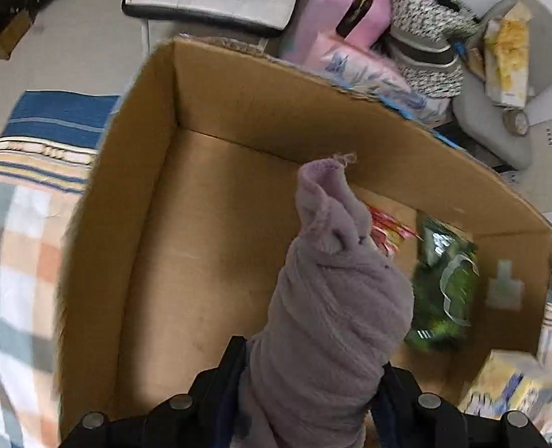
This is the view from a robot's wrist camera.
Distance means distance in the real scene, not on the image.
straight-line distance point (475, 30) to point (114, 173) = 108.1 centimeters.
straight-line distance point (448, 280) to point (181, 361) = 22.4 centimeters.
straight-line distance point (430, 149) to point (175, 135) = 17.9 centimeters.
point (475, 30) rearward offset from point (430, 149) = 51.2 centimeters.
